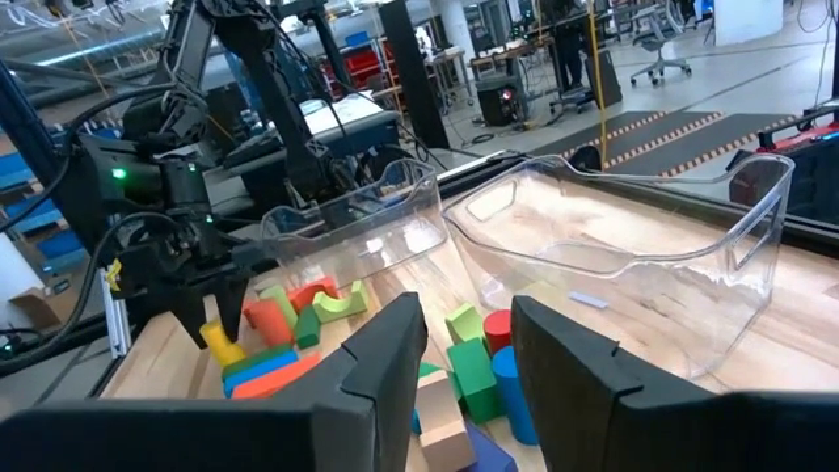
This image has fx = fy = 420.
Query: side-to-side offset of the red cylinder located at [496, 321] from fingertips
Result: 1.6 inches right
Query: How far is it, along the gripper's heading, from the fingertips to the red cylinder located at [496, 321]?
Result: about 7.0 inches
Query: Left of the end effector or right of it, where's the orange block located at [264, 384]?
Result: left
